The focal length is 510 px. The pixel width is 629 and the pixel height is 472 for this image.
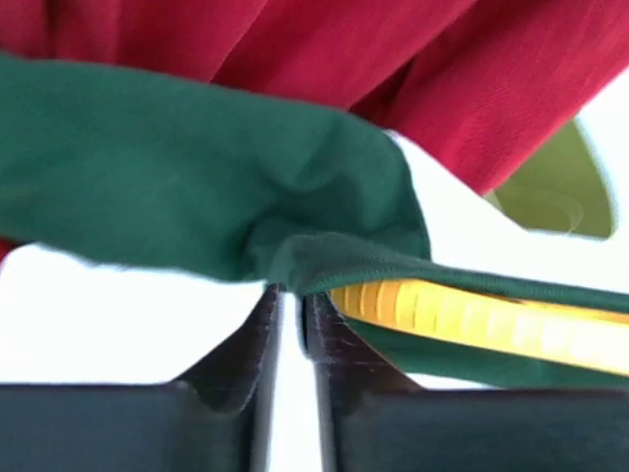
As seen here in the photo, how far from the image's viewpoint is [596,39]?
7.58 inches

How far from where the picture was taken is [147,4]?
0.707ft

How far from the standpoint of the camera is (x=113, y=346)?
256 mm

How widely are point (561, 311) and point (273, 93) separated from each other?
155 mm

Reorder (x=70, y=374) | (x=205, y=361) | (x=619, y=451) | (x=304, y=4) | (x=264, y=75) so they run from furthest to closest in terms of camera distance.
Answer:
1. (x=70, y=374)
2. (x=264, y=75)
3. (x=304, y=4)
4. (x=205, y=361)
5. (x=619, y=451)

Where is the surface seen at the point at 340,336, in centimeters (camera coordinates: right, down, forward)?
(0.5, 2.0, 10.4)

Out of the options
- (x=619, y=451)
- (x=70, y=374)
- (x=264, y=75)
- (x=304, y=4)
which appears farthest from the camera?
(x=70, y=374)

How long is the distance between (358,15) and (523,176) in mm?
493

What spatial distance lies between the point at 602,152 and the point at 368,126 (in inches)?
19.10

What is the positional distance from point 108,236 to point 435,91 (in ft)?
0.538

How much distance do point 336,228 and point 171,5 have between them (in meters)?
0.118

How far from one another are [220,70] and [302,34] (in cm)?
4.3

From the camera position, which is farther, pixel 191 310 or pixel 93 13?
pixel 191 310

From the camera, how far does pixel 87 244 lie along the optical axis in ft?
0.802

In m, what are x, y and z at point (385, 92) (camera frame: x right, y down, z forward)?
(0.033, -0.066, 0.234)

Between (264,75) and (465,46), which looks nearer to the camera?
(465,46)

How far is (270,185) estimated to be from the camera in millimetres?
220

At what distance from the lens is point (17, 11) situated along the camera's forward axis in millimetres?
224

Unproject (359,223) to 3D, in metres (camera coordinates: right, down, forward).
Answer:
(0.019, -0.005, 0.215)

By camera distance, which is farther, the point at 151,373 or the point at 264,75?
the point at 151,373

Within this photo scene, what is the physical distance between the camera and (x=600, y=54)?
196 mm

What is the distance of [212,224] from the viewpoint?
23.5 cm

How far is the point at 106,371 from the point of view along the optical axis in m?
0.255
